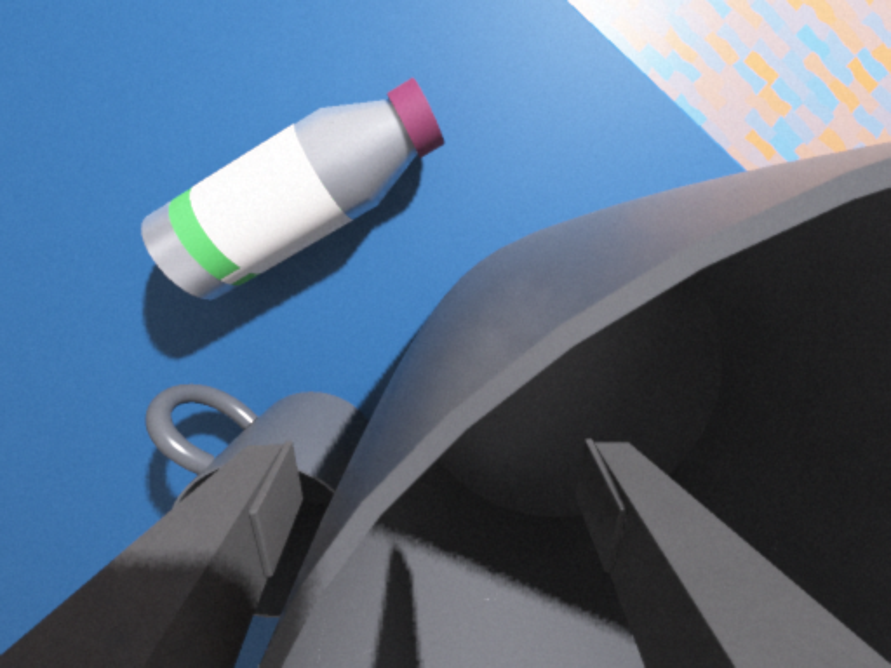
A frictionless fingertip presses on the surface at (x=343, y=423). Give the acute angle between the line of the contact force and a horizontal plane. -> 3 deg
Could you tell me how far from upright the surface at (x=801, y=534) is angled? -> 6 deg
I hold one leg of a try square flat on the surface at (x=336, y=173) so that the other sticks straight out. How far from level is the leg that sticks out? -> 74 deg
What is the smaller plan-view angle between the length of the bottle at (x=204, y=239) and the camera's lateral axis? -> 29 deg
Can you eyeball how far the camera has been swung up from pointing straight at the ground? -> 16 deg
